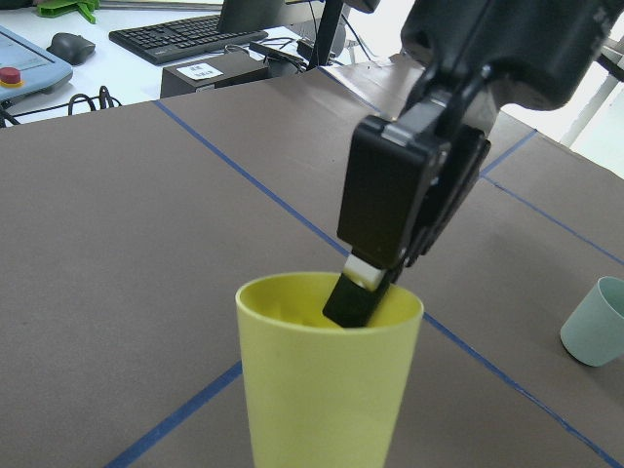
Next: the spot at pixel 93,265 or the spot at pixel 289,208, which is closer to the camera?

the spot at pixel 93,265

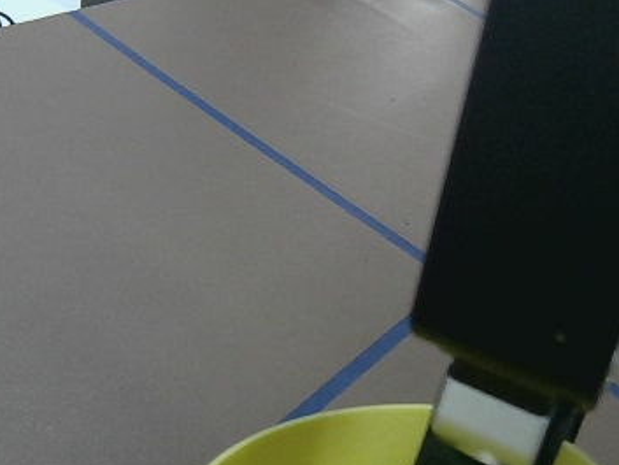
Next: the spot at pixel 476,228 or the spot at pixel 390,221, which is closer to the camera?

the spot at pixel 476,228

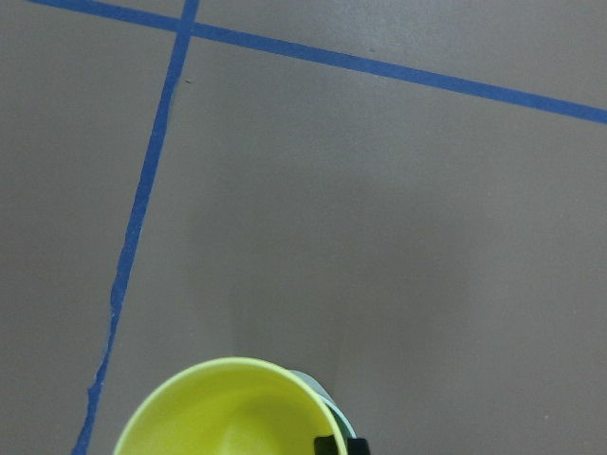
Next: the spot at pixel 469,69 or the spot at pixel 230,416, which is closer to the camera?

the spot at pixel 230,416

